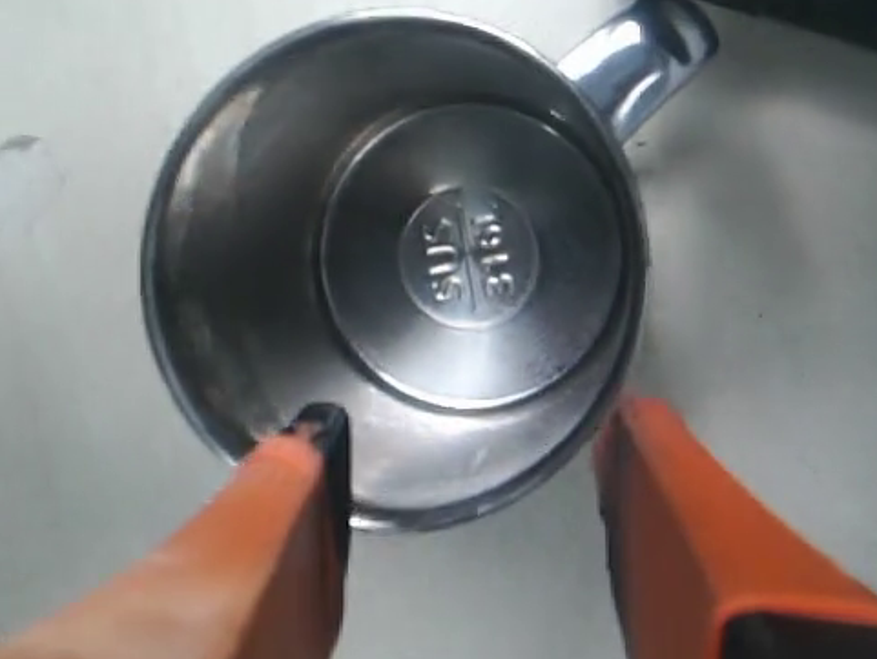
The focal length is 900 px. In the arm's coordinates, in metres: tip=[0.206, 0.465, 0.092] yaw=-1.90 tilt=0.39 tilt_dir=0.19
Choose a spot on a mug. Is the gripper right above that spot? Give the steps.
Mug: pixel (478, 320)
Where the gripper would land: (540, 385)
Gap right in the image ≈ -0.012 m
Gap up in the image ≈ 0.012 m
Image right, in the arm's axes = (cos(yaw), sin(yaw)) = (cos(-1.90), sin(-1.90)) = (-0.323, -0.946)
Image up, in the arm's axes = (-sin(yaw), cos(yaw)) = (0.946, -0.323)
Move = gap right · image right + gap up · image up = -0.012 · (-0.323, -0.946) + 0.012 · (0.946, -0.323) = (0.015, 0.007) m
Target = tip + move = (0.206, 0.465) + (0.015, 0.007) = (0.221, 0.472) m
Distance to move = √(0.015² + 0.007²) = 0.017 m
Lined up (within 0.02 m)? 0.017 < 0.02, so yes
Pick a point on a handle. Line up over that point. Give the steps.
Handle: pixel (648, 48)
Where the gripper would land: (540, 385)
Gap right in the image ≈ 0.020 m
Gap up in the image ≈ 0.066 m
Image right, in the arm's axes = (cos(yaw), sin(yaw)) = (cos(-1.90), sin(-1.90)) = (-0.323, -0.946)
Image up, in the arm's axes = (-sin(yaw), cos(yaw)) = (0.946, -0.323)
Move = gap right · image right + gap up · image up = 0.020 · (-0.323, -0.946) + 0.066 · (0.946, -0.323) = (0.056, -0.040) m
Target = tip + move = (0.206, 0.465) + (0.056, -0.040) = (0.262, 0.425) m
Distance to move = √(0.056² + (-0.040)²) = 0.069 m
Lined up before the move (within 0.02 m)? 0.069 ≥ 0.02, so no
